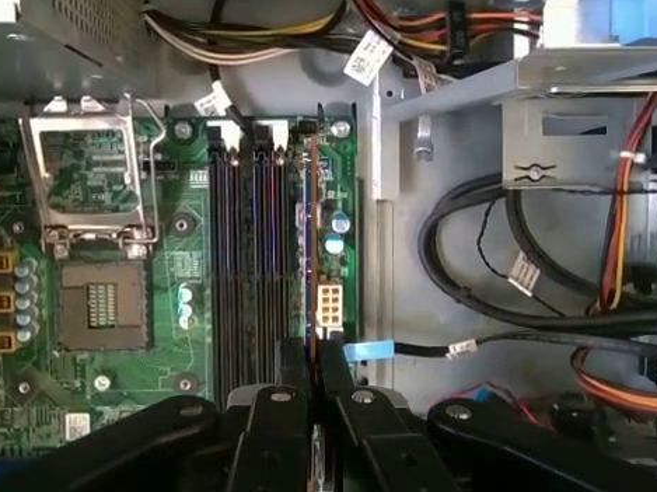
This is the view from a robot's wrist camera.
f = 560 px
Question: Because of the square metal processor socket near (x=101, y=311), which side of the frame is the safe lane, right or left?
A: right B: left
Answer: A

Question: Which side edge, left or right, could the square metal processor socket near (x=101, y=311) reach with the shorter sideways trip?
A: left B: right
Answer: A

